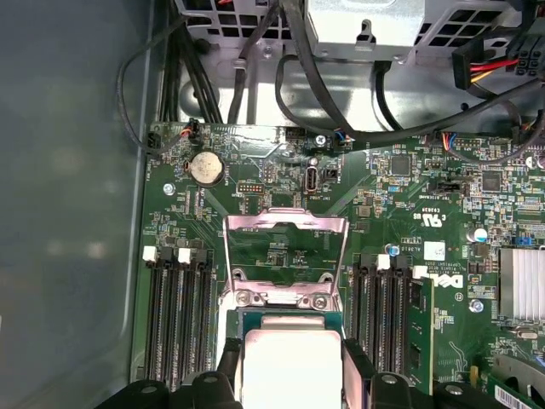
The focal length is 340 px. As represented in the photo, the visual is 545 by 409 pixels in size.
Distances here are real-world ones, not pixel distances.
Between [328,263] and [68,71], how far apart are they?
16.5cm

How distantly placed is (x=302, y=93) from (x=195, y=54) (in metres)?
0.078

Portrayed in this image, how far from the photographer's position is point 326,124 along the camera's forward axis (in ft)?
0.747

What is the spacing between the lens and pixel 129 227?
0.201m

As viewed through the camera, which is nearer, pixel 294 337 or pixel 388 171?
pixel 294 337

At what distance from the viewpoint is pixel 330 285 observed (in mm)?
203

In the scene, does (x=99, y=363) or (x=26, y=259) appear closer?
(x=26, y=259)

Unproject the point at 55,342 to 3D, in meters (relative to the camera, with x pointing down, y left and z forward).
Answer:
(0.055, 0.089, 0.137)

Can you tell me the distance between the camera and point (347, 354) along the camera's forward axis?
0.134 meters

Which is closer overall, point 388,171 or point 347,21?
point 347,21

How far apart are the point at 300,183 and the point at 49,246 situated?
0.138 meters

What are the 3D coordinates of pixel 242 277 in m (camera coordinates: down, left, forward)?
(0.042, 0.019, 0.208)

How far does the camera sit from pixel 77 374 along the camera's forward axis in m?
0.154

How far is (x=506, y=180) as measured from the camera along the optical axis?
212 mm

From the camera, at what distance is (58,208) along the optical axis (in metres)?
0.132

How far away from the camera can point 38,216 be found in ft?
0.396

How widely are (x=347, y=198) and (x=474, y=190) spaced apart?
0.081 meters
